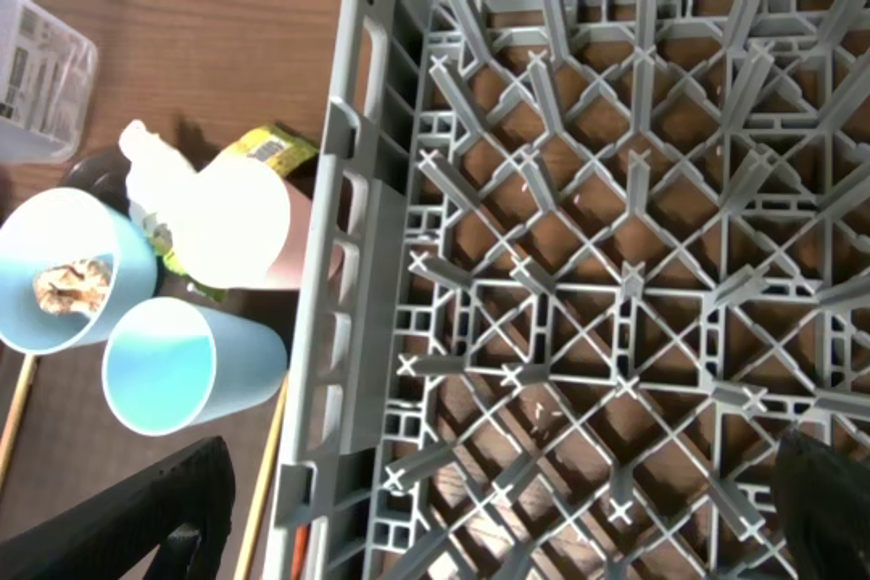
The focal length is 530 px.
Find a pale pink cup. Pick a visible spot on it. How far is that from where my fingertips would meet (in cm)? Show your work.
Where the fingertips would meet: at (506, 479), depth ≈ 9.5 cm
Pale pink cup: at (239, 226), depth ≈ 29.7 cm
Ahead = object depth - fingertip depth = 29.7 - 9.5 = 20.2 cm
Right of the fingertips ≈ -15.3 cm
Down from the fingertips ≈ -7.0 cm
Total distance = √(ahead² + right² + down²) = √(20.2² + (-15.3)² + (-7.0)²) = 26.3 cm
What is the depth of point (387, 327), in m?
0.334
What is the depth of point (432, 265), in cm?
27.0
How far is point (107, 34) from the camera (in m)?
0.460
